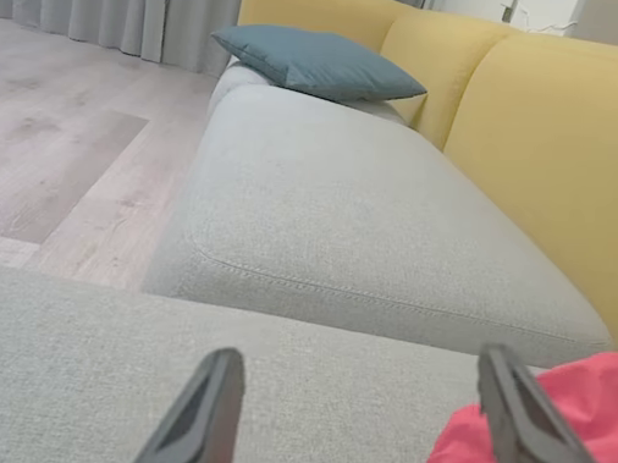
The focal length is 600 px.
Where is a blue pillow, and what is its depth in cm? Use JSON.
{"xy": [321, 65], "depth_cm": 161.2}
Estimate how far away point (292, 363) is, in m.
0.39
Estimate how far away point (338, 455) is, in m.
0.32
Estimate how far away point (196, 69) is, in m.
3.50
